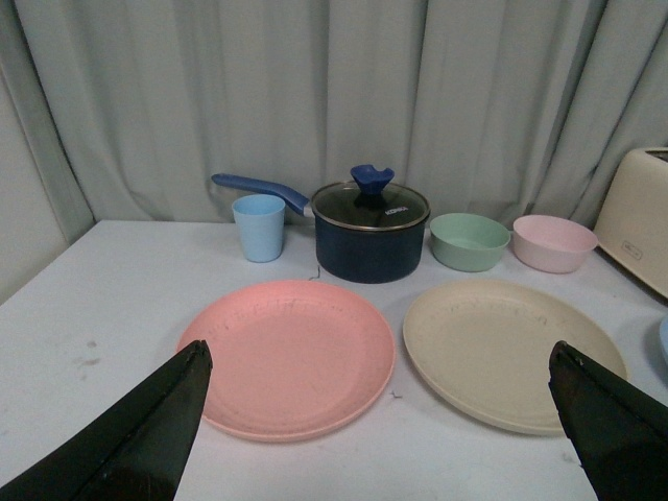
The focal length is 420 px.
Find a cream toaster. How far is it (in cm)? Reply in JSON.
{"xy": [631, 224], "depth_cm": 60.0}
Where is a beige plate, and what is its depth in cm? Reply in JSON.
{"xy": [481, 338], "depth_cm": 48.0}
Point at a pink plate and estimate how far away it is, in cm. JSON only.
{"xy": [303, 349], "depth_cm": 46.1}
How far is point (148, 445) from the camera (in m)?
0.07
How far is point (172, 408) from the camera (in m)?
0.08
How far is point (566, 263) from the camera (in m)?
0.60
